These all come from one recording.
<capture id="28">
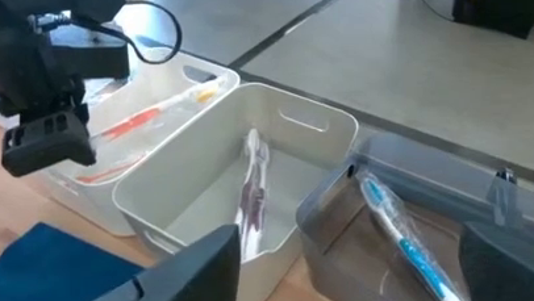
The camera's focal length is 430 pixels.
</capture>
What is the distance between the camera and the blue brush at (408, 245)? I'd say 1.1 ft.
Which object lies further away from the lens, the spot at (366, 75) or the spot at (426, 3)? That's the spot at (426, 3).
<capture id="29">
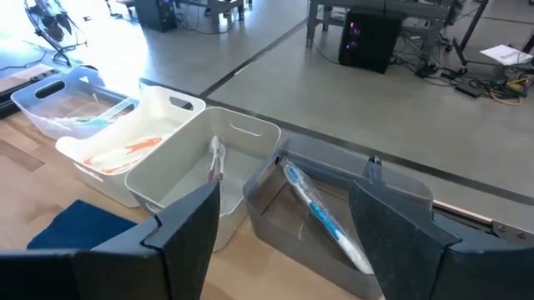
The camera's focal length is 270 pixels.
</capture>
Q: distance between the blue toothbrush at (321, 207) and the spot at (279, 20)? 11.9 ft
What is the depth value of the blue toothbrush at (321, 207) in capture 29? I'd estimate 1.2 ft.
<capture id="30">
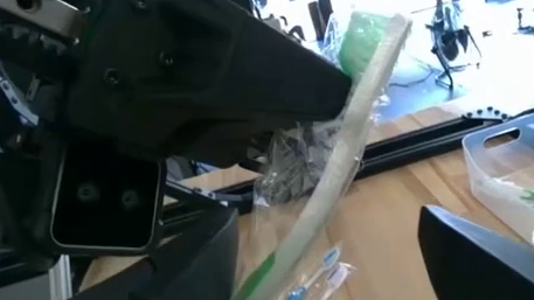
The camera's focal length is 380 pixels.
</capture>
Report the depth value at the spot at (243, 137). About 0.5 ft.
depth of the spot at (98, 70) About 0.4 ft from the camera.
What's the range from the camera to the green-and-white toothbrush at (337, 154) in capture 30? Looks like 0.3 ft.
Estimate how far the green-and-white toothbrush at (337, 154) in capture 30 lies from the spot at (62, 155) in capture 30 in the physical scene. They're about 0.3 ft apart.
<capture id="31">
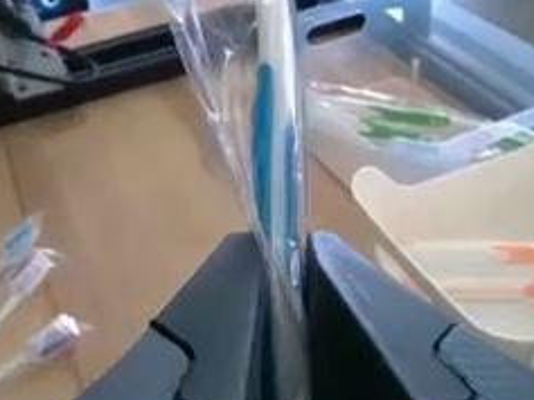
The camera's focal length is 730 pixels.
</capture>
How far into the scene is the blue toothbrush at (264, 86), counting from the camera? About 0.4 ft from the camera.
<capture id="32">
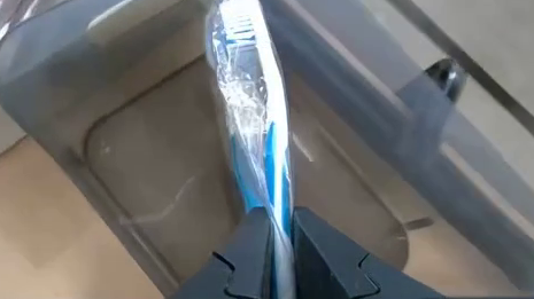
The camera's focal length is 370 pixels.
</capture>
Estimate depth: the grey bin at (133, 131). Roughly 0.7 ft from the viewpoint.
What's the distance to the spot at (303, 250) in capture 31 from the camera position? 0.3 ft.
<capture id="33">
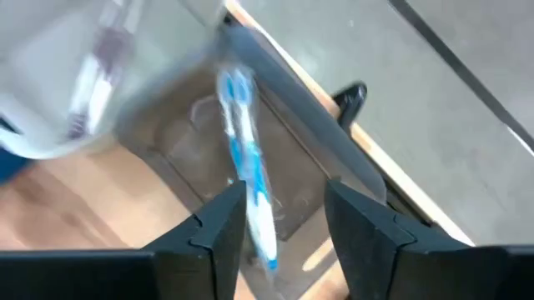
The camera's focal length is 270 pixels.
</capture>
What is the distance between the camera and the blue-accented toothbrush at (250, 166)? 0.8 ft, roughly.
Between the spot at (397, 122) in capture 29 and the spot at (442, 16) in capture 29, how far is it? Around 3.8 ft, point to point.
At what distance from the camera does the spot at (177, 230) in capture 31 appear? 1.6 ft, roughly.
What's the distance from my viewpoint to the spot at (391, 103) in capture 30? Around 9.5 ft.
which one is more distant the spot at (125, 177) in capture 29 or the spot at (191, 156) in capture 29 Probably the spot at (191, 156) in capture 29.
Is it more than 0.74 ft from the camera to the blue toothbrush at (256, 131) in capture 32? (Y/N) N
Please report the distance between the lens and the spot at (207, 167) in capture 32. 0.7 ft or so.
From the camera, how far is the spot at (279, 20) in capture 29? Approximately 11.6 ft.
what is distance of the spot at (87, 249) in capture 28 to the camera Approximately 1.3 ft.
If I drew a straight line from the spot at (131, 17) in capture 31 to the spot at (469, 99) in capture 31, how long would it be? It comes to 1.2 ft.
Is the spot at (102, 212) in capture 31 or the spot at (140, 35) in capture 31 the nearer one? That would be the spot at (102, 212) in capture 31.
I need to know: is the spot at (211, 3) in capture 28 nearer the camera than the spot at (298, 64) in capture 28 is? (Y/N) N
